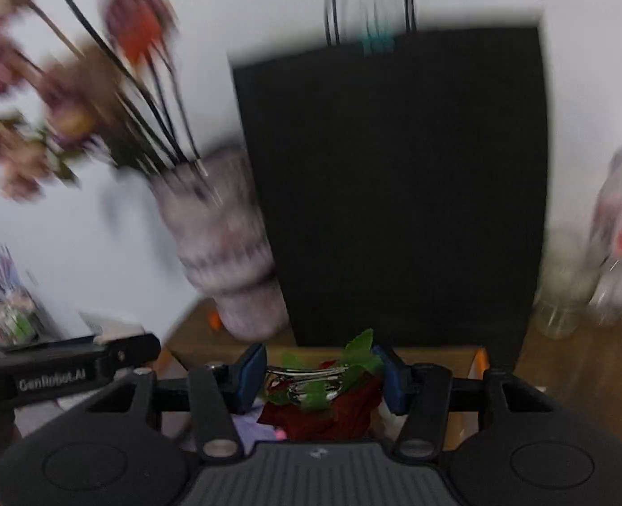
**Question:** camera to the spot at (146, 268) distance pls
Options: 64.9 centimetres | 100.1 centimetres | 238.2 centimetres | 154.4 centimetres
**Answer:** 64.9 centimetres

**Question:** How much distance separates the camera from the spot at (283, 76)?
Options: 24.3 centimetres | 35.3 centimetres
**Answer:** 24.3 centimetres

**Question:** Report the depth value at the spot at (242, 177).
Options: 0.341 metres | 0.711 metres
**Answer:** 0.341 metres

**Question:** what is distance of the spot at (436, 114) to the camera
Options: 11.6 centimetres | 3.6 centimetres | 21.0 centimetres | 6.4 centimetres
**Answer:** 21.0 centimetres

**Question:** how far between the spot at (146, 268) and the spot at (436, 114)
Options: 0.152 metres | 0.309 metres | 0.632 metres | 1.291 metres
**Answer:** 0.632 metres

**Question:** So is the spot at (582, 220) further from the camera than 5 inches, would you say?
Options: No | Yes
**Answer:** Yes

